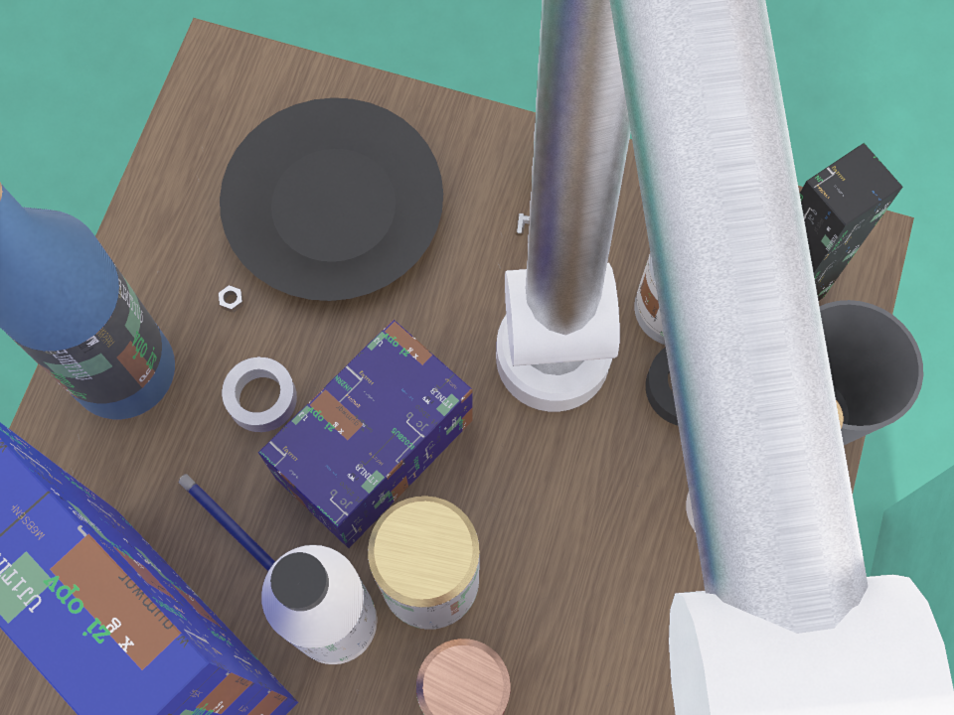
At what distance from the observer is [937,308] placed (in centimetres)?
178.2

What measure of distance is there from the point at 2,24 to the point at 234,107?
45.00 inches

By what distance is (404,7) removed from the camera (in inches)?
76.36

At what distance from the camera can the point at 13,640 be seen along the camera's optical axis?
555 mm

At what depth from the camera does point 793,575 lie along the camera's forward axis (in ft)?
1.17

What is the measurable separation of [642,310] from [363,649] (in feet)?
1.00

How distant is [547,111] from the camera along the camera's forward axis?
0.60 metres

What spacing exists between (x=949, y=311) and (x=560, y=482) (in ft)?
3.61

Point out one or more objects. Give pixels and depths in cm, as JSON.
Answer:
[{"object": "bottle", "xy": [319, 604], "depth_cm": 69.2}, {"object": "can", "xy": [425, 561], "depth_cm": 73.9}]

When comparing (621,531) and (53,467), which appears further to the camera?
(621,531)

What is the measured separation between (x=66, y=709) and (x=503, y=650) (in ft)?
0.95

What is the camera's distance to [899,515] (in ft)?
5.26

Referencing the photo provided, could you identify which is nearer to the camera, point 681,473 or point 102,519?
point 102,519

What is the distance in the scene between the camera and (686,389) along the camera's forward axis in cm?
37.5

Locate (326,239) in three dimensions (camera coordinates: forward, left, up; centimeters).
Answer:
(93.3, 11.2, 8.7)

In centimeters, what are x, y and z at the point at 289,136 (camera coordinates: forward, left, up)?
(95.2, 14.2, 16.7)

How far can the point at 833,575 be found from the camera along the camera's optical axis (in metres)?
0.36

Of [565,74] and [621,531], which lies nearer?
[565,74]
